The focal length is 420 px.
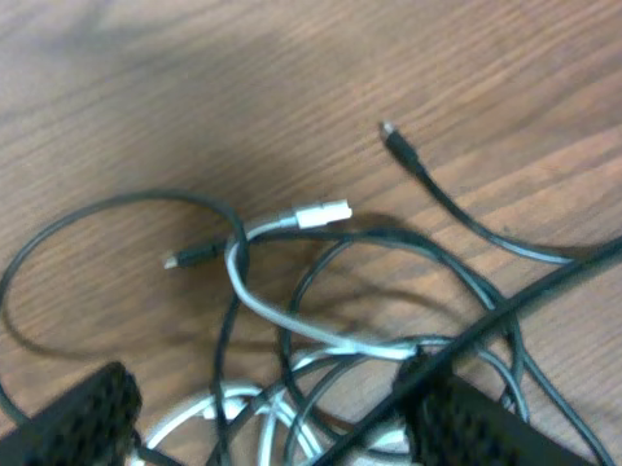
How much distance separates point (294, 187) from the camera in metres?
0.221

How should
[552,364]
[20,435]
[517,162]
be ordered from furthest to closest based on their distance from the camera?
[517,162]
[552,364]
[20,435]

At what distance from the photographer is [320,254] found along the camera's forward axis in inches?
8.30

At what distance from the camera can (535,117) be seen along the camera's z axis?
8.83 inches

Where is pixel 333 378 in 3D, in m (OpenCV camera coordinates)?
(0.010, 0.067, 0.195)

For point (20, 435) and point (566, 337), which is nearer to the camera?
point (20, 435)

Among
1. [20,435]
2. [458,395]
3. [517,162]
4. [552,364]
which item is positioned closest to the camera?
[20,435]

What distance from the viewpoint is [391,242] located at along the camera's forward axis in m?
0.210

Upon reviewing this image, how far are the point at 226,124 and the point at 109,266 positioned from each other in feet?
0.326

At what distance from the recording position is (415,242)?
0.210 m

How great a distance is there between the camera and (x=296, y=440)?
18.8cm

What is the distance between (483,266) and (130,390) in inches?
6.65

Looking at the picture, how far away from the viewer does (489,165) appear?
21.9cm

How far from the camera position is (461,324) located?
7.89 inches

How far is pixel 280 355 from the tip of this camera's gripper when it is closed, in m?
0.107

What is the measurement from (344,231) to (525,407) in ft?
0.359

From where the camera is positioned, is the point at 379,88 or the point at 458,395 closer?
the point at 458,395

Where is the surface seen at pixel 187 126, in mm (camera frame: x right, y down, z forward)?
(-70, -60, 232)

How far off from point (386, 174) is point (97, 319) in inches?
6.55

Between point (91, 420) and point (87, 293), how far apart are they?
0.527 ft

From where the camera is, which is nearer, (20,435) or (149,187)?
(20,435)

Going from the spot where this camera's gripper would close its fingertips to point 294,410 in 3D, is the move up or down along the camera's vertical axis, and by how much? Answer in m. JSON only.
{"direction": "down", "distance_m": 0.047}

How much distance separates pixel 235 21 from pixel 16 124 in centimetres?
14.6

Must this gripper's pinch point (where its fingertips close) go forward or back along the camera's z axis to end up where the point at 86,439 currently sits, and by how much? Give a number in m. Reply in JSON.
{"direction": "back", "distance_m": 0.025}

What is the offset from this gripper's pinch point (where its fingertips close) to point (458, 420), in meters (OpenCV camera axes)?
(0.034, -0.002, -0.021)

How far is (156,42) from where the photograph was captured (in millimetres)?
248

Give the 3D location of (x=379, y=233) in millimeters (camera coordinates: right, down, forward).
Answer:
(33, 0, 211)
